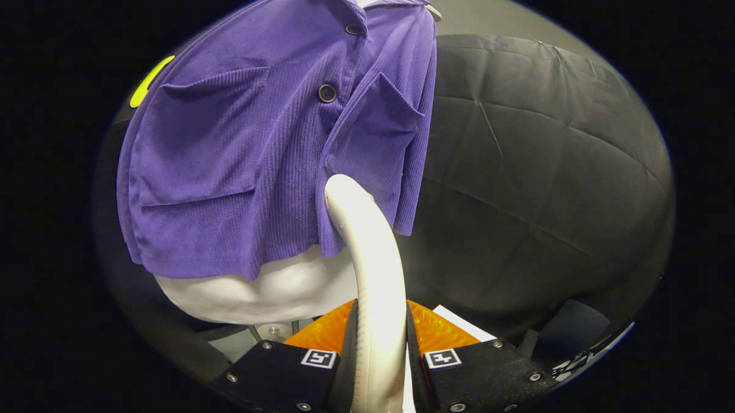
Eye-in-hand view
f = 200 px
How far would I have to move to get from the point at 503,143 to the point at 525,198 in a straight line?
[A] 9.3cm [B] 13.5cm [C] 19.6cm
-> [C] 19.6cm
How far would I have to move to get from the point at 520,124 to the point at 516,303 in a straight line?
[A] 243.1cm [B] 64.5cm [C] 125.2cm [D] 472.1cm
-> [B] 64.5cm
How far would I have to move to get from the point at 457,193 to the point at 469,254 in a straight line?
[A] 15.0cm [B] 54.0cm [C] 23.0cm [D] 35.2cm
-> [C] 23.0cm
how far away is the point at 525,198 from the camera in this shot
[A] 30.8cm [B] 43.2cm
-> [B] 43.2cm
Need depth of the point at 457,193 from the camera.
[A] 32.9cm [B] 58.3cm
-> [B] 58.3cm
